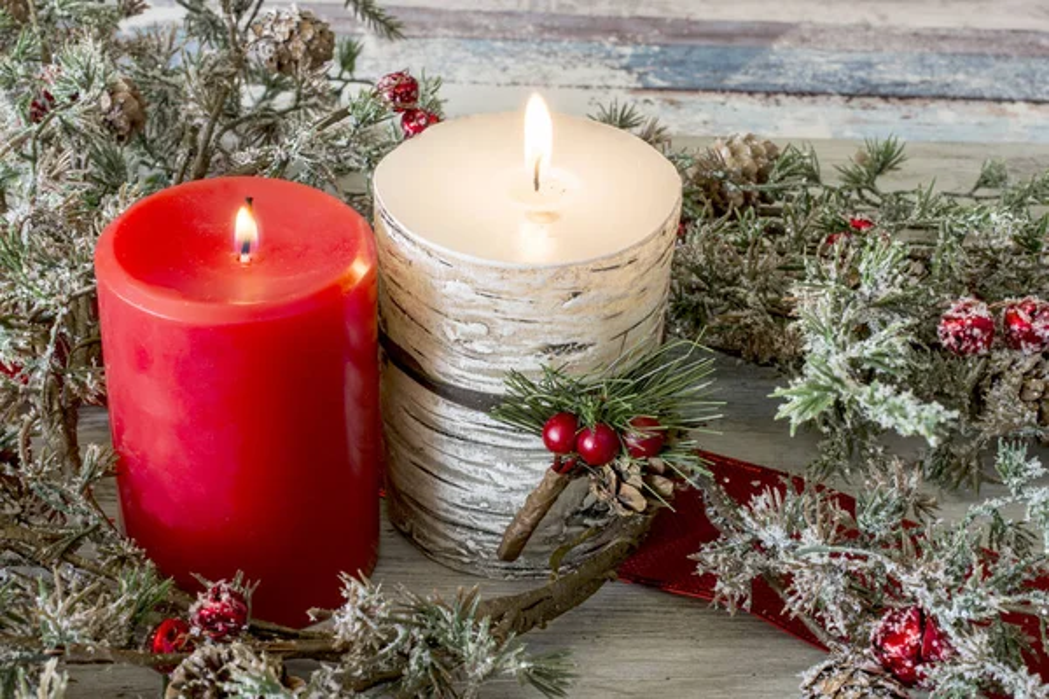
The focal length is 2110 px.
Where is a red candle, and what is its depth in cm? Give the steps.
Pixel: (245, 387)
Opposite edges: (217, 180), (277, 621)
Size in the image = √((277 - 217)² + (621 - 180)²) = 445 px
Actual size ≈ 11.7 cm
Distance from the camera = focal length · actual size / size in the image = 2110 · 11.7 / 445 = 55.5 cm
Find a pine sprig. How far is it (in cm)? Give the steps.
Pixel: (619, 392)
Opposite edges: (493, 411), (710, 381)
Size in the image = √((710 - 493)² + (411 - 381)²) = 219 px
Actual size ≈ 5.7 cm
Distance from the camera = focal length · actual size / size in the image = 2110 · 5.7 / 219 = 54.9 cm
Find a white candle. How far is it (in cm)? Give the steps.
Pixel: (507, 304)
Opposite edges: (434, 556), (563, 116)
Size in the image = √((563 - 434)² + (556 - 116)²) = 459 px
Actual size ≈ 12.6 cm
Distance from the camera = focal length · actual size / size in the image = 2110 · 12.6 / 459 = 57.9 cm
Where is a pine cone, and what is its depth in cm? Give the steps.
Pixel: (292, 41)
Opposite edges: (252, 35), (334, 46)
Size in the image = √((334 - 252)² + (46 - 35)²) = 83 px
Actual size ≈ 2.7 cm
Distance from the camera = focal length · actual size / size in the image = 2110 · 2.7 / 83 = 68.6 cm
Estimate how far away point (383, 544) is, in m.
0.627
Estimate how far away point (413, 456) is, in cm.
60.4
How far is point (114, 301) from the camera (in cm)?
54.1
